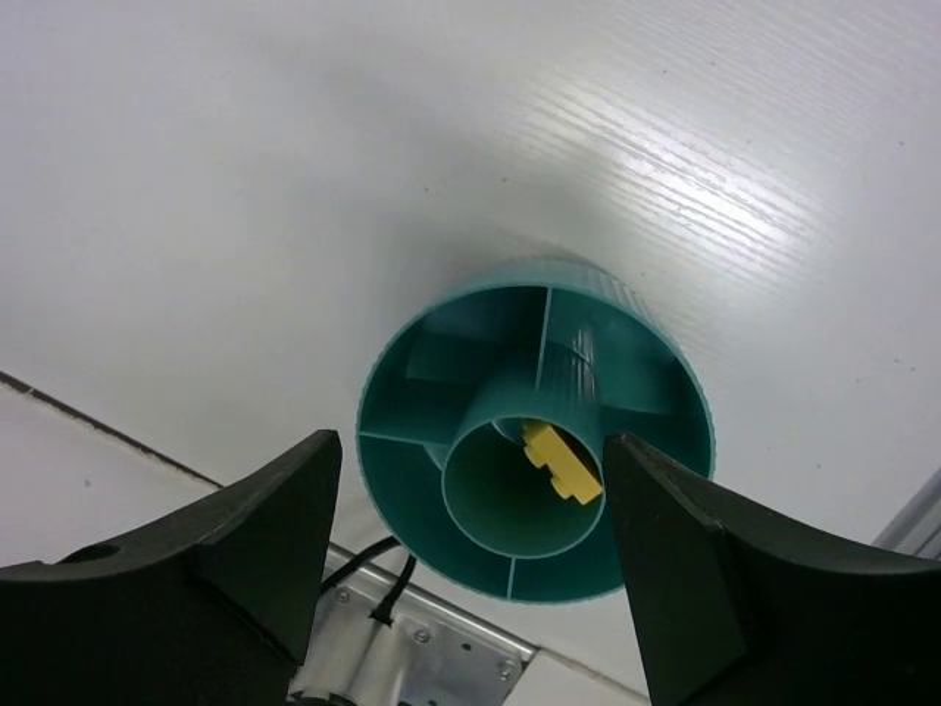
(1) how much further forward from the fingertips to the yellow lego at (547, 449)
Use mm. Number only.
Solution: 30
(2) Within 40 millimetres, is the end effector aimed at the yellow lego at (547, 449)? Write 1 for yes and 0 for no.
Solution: 0
